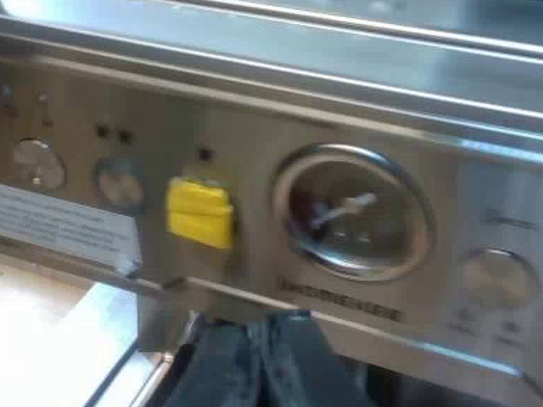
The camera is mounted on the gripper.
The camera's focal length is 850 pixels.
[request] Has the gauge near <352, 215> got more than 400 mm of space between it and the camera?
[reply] no
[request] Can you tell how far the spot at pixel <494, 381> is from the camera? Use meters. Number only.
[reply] 0.25
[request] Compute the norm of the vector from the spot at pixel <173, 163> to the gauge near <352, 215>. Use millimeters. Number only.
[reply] 55
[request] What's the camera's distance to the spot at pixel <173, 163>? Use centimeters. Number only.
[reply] 25
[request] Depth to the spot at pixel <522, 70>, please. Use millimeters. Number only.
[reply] 214
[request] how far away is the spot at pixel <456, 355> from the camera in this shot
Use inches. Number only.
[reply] 10
